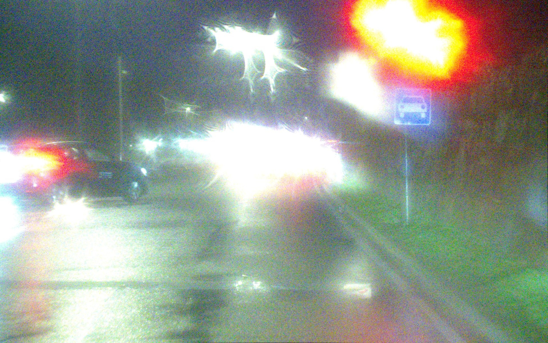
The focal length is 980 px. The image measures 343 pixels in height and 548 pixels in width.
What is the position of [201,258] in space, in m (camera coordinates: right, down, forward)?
(-0.95, 1.20, 13.06)

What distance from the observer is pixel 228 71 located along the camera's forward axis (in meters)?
76.9

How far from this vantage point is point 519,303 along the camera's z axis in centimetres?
847

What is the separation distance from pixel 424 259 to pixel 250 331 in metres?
4.62

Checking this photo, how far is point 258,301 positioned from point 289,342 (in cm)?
202

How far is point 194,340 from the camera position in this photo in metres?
7.64

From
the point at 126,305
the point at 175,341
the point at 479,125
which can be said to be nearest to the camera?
the point at 175,341

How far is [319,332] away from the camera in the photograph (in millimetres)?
8016

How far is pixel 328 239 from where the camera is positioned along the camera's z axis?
16067mm

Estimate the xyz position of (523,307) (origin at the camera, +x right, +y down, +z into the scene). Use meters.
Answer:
(2.13, 1.17, 8.30)

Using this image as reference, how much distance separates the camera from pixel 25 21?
2572cm

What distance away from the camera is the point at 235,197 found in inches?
3044

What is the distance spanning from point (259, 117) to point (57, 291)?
67.4 metres

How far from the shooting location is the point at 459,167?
52.9 ft

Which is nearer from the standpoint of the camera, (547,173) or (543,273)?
(543,273)

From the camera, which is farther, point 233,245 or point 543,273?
point 233,245

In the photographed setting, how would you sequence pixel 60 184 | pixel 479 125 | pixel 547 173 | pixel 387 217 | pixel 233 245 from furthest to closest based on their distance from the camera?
1. pixel 60 184
2. pixel 387 217
3. pixel 479 125
4. pixel 233 245
5. pixel 547 173

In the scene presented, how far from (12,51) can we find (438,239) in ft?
51.7

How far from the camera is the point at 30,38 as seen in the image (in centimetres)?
2575

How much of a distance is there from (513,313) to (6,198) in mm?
17750

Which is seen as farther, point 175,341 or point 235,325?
point 235,325

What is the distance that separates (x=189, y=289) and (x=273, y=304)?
1263 millimetres

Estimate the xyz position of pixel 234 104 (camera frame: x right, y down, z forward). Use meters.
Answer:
(-2.96, -4.94, 76.99)
